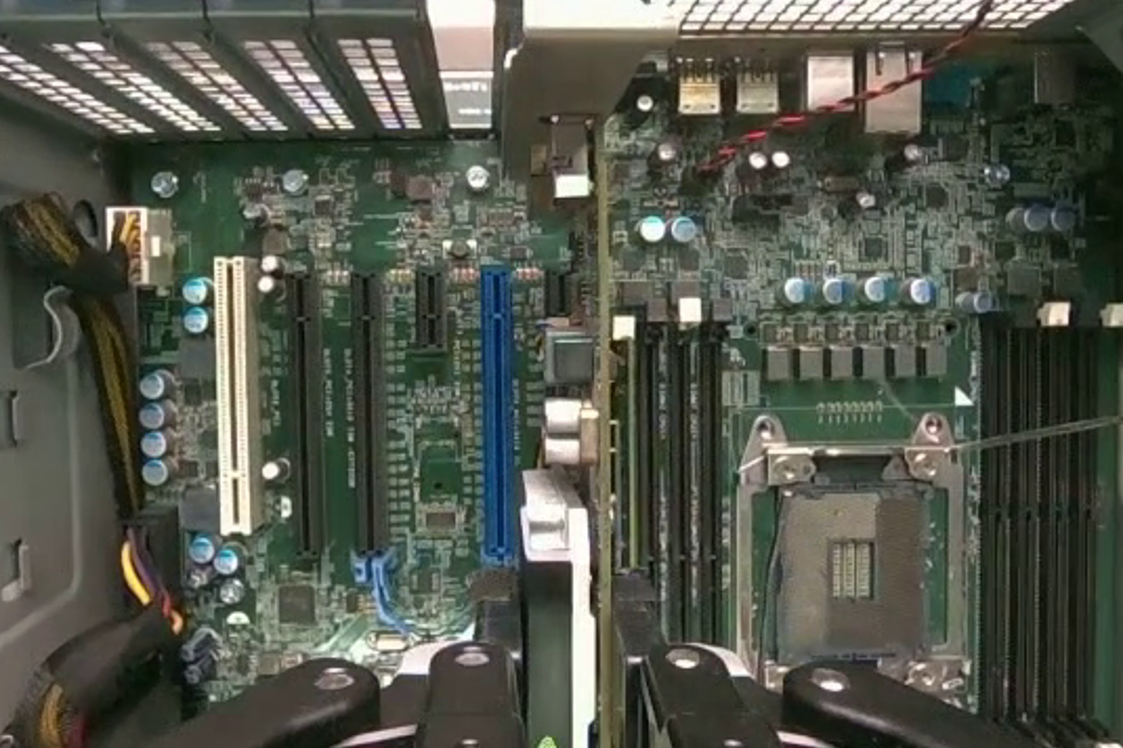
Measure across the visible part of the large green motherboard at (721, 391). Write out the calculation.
Real size ≈ 30.5 cm
Edges: (171, 391), (1105, 391)
Size in pixels = 1105 - 171 = 934 px
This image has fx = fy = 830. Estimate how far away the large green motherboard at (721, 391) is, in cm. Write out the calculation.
Depth = focal length × real size / size in pixels = 830 × 30.5 / 934 = 27.1 cm
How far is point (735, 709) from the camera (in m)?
0.09
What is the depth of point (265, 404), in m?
0.26
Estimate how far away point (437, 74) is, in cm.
19.9
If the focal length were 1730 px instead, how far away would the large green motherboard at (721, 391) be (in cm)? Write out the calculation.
Depth = focal length × real size / size in pixels = 1730 × 30.5 / 934 = 56.5 cm
